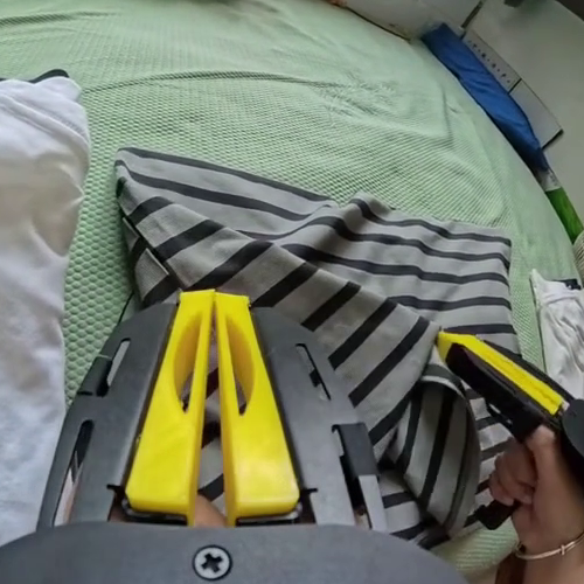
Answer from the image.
please estimate depth for the spot at pixel <224, 70>
About 0.505 m.
What is the depth value of the spot at pixel <293, 57>?
Close to 0.667 m.
Compute the norm of the vector from the spot at pixel <357, 63> to the spot at pixel <283, 207>.
Roughly 0.735 m in a straight line.
Tell me how far into the scene the spot at pixel <331, 201> sits, measured from the camera.
The spot at pixel <331, 201> sits about 0.413 m away.
Find how much deeper the spot at pixel <357, 63> is than the spot at pixel <127, 196> in this image.
I'd say 0.529 m.
Which of the spot at pixel <289, 39> and the spot at pixel <283, 207> is at the greater distance from the camera?
I think the spot at pixel <289, 39>.
Estimate, in the real 3D scene, the distance from the spot at pixel <224, 70> to the spot at pixel <331, 201>.
Just about 0.334 m.
How far off is the spot at pixel <289, 39> from the spot at pixel <293, 57>?
Estimated: 0.133 m.
